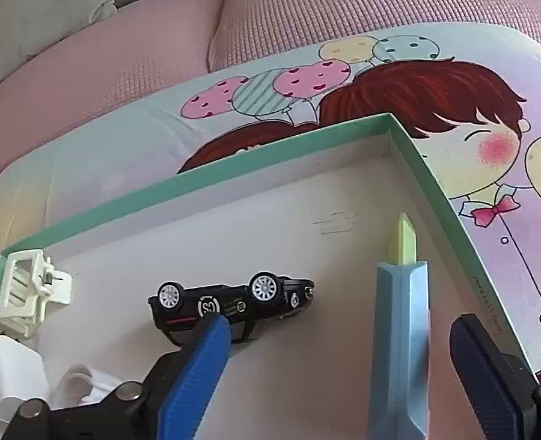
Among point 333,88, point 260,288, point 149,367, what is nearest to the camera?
point 260,288

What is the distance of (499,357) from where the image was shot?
0.08 meters

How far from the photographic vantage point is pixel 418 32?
0.964ft

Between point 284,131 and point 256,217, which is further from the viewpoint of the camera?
point 284,131

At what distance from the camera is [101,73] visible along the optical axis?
464 mm

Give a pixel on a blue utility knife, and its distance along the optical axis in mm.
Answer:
(400, 360), 104 mm

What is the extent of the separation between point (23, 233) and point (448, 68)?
1.244ft

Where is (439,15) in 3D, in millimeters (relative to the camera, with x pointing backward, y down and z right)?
(-346, -239, 184)

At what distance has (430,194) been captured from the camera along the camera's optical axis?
0.16 m

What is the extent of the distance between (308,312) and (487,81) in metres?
0.21

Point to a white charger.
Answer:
(12,375)

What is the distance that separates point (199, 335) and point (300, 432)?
7.1cm

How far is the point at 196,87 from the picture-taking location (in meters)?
0.33

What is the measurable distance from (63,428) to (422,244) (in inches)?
6.44

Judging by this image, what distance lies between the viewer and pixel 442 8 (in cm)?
35.0

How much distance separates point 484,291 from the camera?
12.4 centimetres

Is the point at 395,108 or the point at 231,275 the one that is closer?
the point at 231,275

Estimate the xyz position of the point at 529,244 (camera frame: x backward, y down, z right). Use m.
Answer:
(-0.145, 0.012, 0.122)

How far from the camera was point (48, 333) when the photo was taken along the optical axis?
0.671ft
